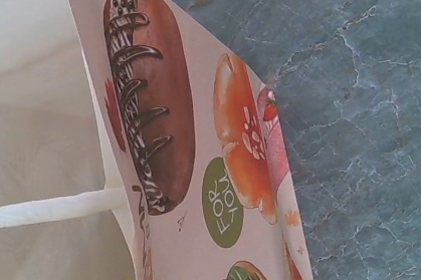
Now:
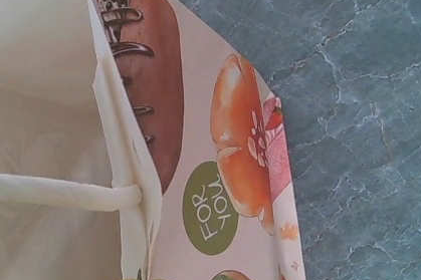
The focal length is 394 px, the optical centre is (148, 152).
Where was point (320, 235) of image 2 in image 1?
[328, 214]
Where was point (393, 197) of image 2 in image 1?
[402, 180]
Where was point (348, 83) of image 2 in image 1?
[366, 68]
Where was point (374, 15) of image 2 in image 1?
[397, 1]
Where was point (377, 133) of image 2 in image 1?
[391, 118]
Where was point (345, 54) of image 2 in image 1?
[365, 39]
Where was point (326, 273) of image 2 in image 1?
[331, 250]
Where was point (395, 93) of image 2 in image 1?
[412, 80]
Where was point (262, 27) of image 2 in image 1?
[284, 8]
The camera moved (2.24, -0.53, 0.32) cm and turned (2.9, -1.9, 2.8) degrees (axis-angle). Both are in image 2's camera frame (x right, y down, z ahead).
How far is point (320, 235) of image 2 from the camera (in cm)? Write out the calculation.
Match in image 1: (328, 214)
Lens distortion: small
Corrected for the turn = (328, 214) rotated by (-2.9, 1.9, -2.8) degrees = (349, 226)
Disparity in x = 349 - 320 = 29 px
Pixels from centre = 349 - 148 = 201 px
Depth = (focal length · move right - pixels from centre · move ahead) / disparity = (394 · 2.24 - 201 · 0.32) / 29 = (882.56 - 64.32) / 29 = 818.24 / 29 = 28.2 cm
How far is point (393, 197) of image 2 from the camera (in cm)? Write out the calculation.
Match in image 1: (402, 180)
Lens distortion: small
Corrected for the turn = (402, 180) rotated by (-2.9, 1.9, -2.8) degrees = (424, 188)
Disparity in x = 424 - 393 = 31 px
Pixels from centre = 424 - 148 = 276 px
Depth = (focal length · move right - pixels from centre · move ahead) / disparity = (394 · 2.24 - 276 · 0.32) / 31 = (882.56 - 88.32) / 31 = 794.24 / 31 = 25.6 cm
